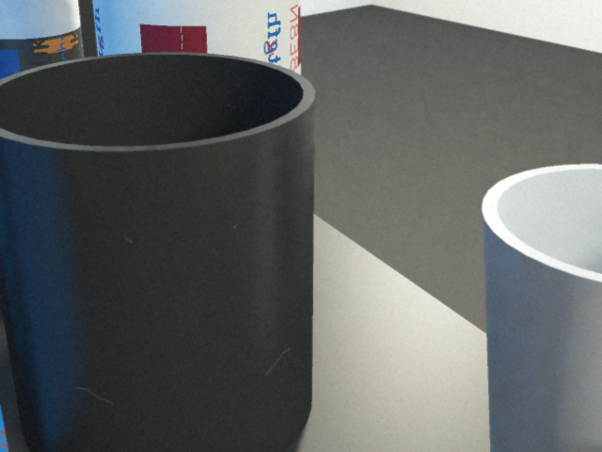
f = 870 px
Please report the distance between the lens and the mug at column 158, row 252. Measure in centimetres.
roughly 19.7 cm
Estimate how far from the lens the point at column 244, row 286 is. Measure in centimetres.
roughly 21.0 cm
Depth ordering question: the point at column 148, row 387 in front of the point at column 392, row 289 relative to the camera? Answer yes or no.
yes
